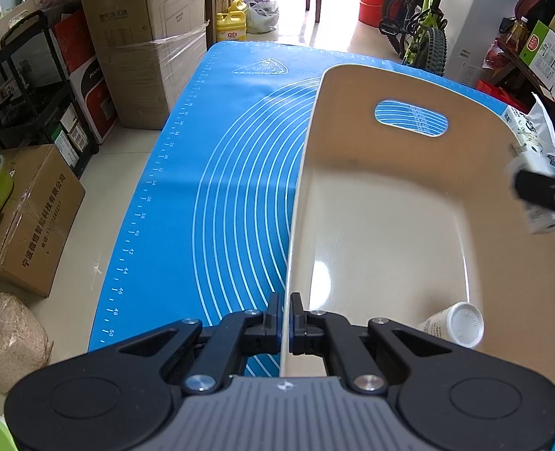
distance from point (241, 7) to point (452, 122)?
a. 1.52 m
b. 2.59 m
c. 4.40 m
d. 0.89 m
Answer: a
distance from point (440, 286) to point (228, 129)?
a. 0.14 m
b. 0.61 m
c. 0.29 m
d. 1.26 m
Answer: c
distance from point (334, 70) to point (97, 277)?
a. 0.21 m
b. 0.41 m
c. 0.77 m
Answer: c
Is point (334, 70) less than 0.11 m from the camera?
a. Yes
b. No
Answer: b
